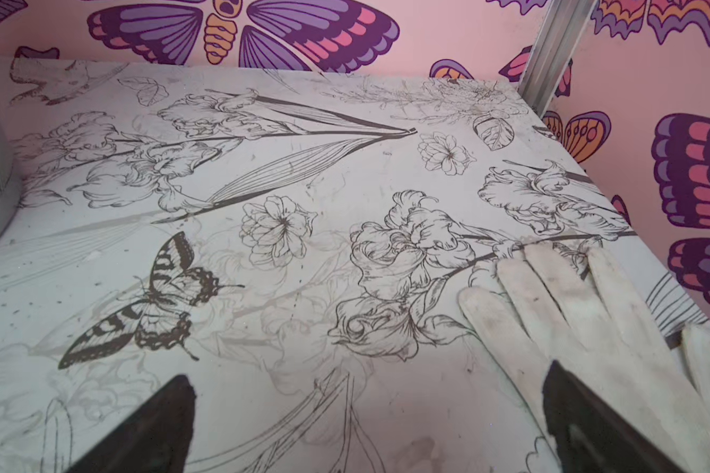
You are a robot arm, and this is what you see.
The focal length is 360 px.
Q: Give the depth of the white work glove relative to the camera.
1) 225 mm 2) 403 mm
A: 1)
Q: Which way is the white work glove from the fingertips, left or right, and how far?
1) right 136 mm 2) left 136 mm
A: 1)
